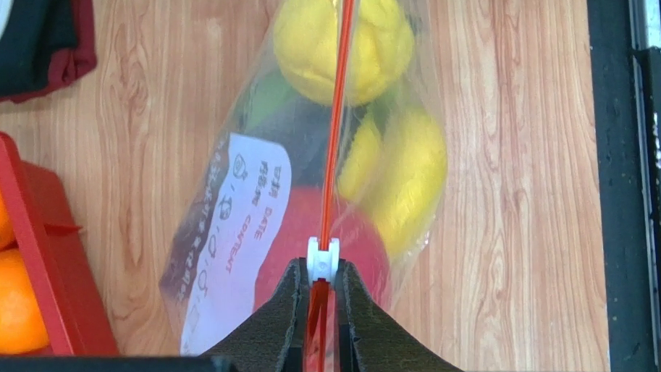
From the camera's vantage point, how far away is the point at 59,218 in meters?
0.363

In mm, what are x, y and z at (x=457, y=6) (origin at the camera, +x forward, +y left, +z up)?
(378, -99, 140)

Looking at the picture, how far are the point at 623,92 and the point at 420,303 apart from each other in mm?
220

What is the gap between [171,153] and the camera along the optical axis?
0.387m

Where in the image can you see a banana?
(411,174)

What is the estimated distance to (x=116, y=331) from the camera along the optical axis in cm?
36.9

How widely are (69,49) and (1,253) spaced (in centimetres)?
17.5

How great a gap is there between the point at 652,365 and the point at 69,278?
42.7cm

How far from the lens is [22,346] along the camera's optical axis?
31.6cm

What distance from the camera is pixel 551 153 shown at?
35.1cm

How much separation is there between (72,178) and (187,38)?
0.153 m

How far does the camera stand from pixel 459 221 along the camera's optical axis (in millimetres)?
351

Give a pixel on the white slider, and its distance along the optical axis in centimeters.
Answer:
[322, 255], 13.3 centimeters

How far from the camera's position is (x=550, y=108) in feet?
1.170

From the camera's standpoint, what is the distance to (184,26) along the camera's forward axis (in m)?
0.403

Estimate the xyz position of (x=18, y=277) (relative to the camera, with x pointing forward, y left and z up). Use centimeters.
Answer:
(31.4, 21.4, -6.3)

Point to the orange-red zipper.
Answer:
(335, 114)

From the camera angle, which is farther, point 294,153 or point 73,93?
point 73,93

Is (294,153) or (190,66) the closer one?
(294,153)

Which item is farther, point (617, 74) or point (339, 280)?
point (617, 74)
